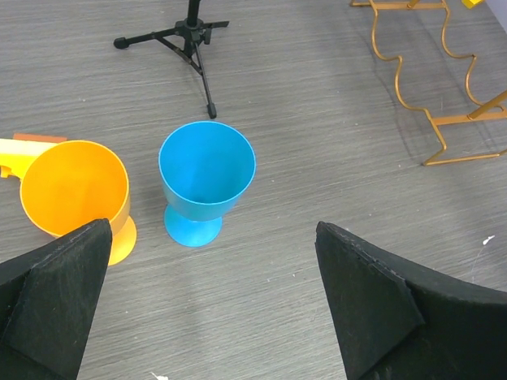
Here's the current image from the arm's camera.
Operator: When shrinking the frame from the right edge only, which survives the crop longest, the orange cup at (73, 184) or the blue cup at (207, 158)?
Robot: The orange cup
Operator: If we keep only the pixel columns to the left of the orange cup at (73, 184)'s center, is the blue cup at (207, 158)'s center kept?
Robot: No
